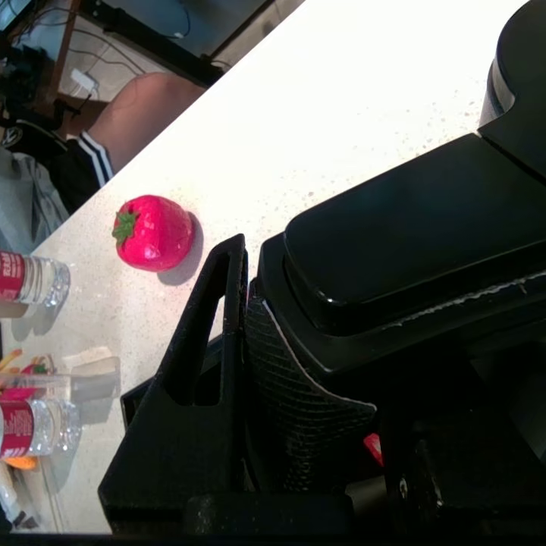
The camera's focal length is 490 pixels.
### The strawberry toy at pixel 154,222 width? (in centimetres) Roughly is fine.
It's about 8 centimetres across.

